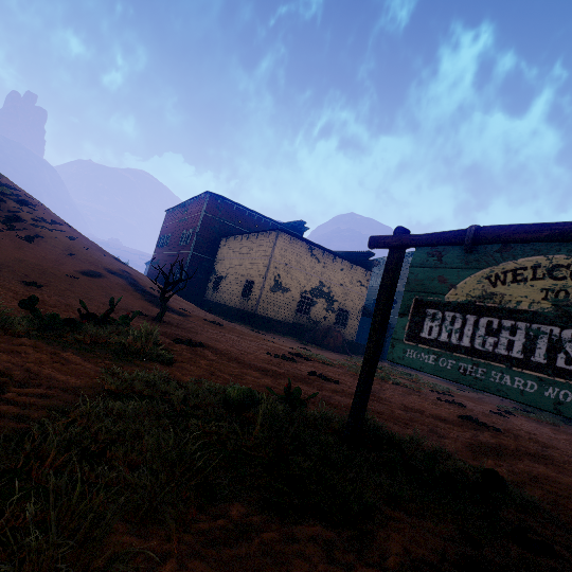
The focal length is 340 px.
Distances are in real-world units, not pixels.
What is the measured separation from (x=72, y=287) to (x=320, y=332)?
53.9 feet

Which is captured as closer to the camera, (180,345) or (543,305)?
(543,305)

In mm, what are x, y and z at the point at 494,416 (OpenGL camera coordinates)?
(5645, -3568, -9546)

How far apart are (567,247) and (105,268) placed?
55.5 feet

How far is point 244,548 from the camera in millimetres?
1481

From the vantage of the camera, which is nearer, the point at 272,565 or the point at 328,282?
the point at 272,565

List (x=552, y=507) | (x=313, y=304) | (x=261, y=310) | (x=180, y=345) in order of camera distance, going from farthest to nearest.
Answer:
1. (x=313, y=304)
2. (x=261, y=310)
3. (x=180, y=345)
4. (x=552, y=507)

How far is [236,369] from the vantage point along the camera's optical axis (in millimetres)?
5704

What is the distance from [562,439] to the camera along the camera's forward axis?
353 inches

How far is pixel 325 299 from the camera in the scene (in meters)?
26.9

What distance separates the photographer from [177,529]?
1.46 m

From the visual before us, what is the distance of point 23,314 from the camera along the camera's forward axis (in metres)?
4.64

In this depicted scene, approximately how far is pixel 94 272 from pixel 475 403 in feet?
51.8

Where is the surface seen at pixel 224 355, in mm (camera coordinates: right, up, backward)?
(-1253, -1393, -6734)

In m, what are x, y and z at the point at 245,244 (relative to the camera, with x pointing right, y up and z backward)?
(-3.41, 3.44, -27.84)

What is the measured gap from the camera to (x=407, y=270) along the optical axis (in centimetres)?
4062

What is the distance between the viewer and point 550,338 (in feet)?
7.66

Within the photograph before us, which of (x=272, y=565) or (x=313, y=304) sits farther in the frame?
(x=313, y=304)

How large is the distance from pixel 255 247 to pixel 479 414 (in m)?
19.6

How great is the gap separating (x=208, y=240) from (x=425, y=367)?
104 ft

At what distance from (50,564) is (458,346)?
9.11ft

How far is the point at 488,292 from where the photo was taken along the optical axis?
8.93ft

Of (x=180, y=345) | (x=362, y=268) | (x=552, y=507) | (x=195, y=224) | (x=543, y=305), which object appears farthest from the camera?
(x=195, y=224)
